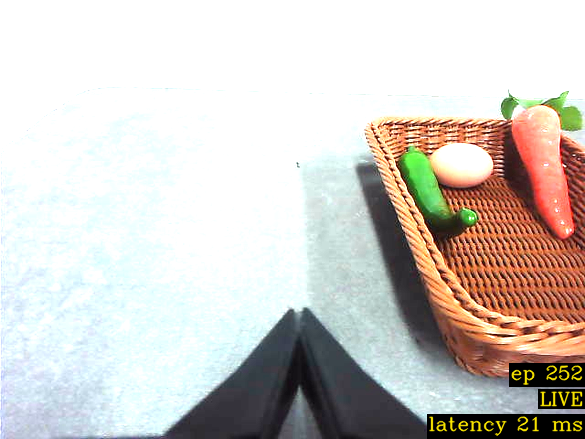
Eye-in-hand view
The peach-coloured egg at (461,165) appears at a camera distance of 15.5 inches.
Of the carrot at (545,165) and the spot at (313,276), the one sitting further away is the carrot at (545,165).
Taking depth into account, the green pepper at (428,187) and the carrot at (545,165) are 4.5 inches apart.
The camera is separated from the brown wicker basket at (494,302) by 11.2 inches.
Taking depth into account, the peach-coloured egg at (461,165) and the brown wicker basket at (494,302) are 6.1 inches apart.
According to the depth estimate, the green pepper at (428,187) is 13.9 inches from the camera.
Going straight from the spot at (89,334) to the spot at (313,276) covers 6.1 inches.
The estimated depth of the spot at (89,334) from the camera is 10.4 inches.
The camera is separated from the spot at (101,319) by 10.8 inches.
